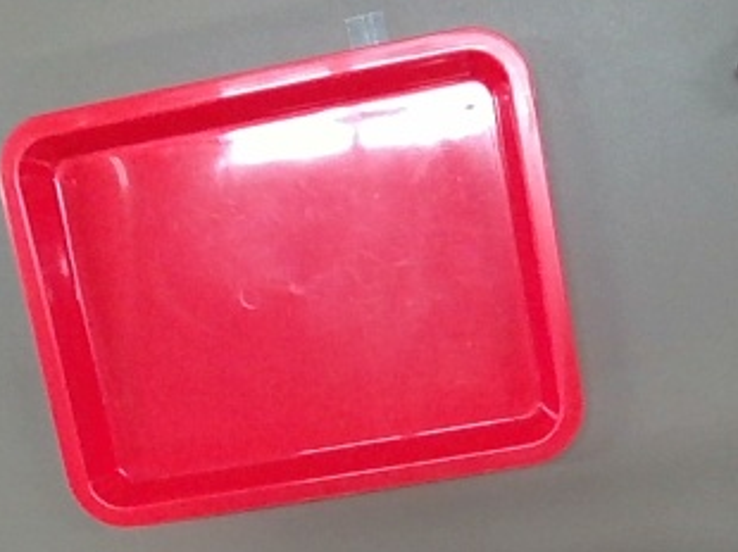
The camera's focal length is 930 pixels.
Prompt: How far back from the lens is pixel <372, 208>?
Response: I'd estimate 58.7 centimetres.

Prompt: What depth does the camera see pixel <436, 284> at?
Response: 58.5 centimetres or so.

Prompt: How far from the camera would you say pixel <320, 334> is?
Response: Somewhere near 59.4 centimetres.

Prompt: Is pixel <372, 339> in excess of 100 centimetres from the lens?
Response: No.

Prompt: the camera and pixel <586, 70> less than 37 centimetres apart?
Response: No.

